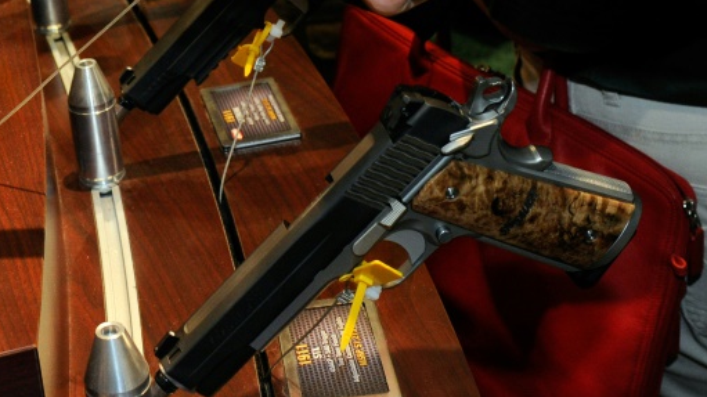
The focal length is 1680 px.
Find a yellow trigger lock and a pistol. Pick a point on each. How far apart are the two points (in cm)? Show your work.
Yellow trigger lock: at (364, 284), depth ≈ 72.1 cm
Pistol: at (408, 209), depth ≈ 70.2 cm
Difference in the image plane ≈ 3.8 cm
Depth difference = 72.1 - 70.2 = 1.9 cm
Straight-line distance = √(difference in the image plane² + depth difference²) = √(3.8² + 1.9²) = 4.2 cm
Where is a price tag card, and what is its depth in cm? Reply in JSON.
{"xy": [335, 367], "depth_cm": 74.7}
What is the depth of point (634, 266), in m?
0.823
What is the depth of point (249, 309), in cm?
70.1
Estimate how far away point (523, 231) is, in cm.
72.2
